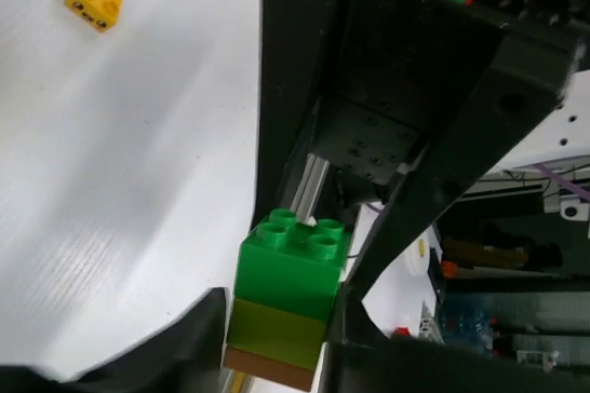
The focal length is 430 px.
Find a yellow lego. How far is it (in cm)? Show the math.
Location: (98, 7)
Endpoints: (71, 10), (119, 10)
Span in the image = 119 - 71 = 48 px
Physical span ~ 3.3 cm
Distance from the camera = focal length * physical span / span in the image = 430 * 3.3 / 48 = 29.6 cm
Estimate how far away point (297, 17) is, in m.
0.117
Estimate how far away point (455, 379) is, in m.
0.037
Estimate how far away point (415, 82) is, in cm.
13.7
